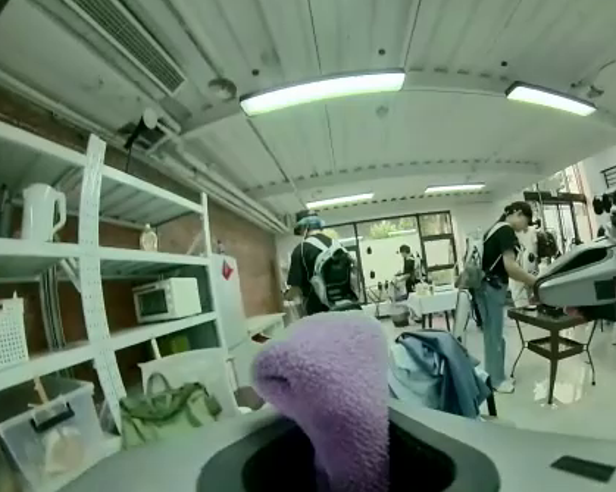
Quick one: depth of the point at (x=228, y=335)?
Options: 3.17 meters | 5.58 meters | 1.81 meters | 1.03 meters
1.81 meters
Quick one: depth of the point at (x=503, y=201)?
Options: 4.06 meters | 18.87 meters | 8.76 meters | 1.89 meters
4.06 meters
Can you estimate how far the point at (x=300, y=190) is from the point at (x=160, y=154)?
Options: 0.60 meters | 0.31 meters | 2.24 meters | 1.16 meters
2.24 meters
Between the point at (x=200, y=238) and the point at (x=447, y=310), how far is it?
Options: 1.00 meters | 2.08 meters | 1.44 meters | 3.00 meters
3.00 meters
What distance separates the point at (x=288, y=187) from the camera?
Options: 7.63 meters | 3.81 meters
3.81 meters
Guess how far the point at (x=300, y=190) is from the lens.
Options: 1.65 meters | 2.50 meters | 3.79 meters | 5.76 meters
3.79 meters
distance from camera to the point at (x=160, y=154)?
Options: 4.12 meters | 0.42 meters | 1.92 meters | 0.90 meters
1.92 meters
